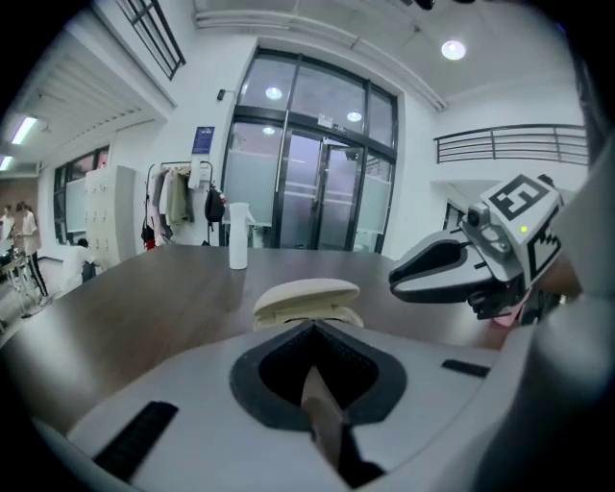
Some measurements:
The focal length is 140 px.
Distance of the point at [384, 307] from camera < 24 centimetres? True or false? False.
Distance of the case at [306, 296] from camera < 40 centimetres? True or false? True.
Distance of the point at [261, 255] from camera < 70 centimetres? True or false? True.
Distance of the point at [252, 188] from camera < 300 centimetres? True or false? True.
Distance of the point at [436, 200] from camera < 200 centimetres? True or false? False.
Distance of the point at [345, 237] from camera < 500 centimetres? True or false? True.
